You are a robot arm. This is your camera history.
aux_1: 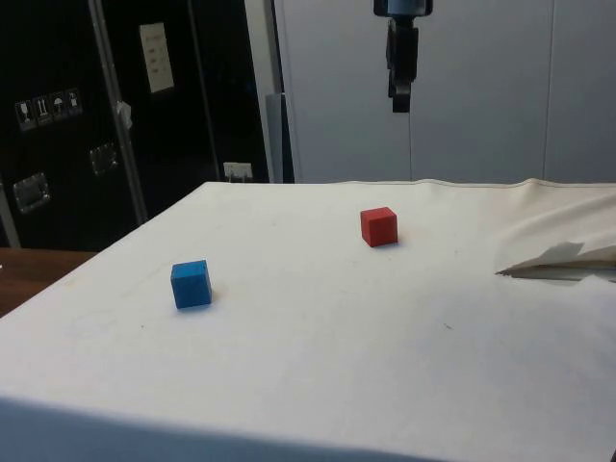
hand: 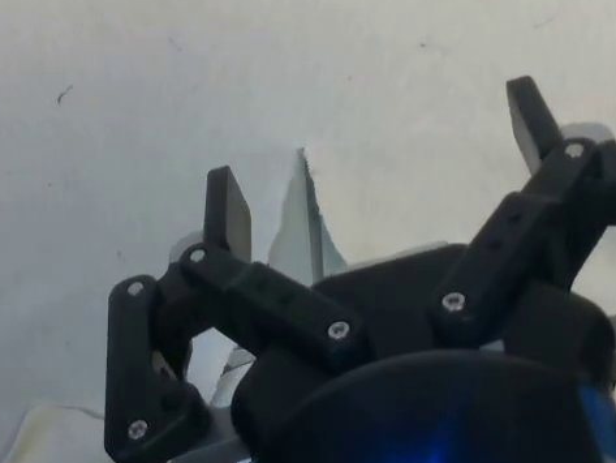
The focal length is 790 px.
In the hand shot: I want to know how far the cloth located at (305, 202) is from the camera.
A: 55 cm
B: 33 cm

A

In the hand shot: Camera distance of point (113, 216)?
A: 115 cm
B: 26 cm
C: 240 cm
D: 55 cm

D

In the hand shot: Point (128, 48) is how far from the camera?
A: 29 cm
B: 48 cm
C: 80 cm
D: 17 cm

B

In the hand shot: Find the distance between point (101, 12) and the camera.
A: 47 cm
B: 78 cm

A

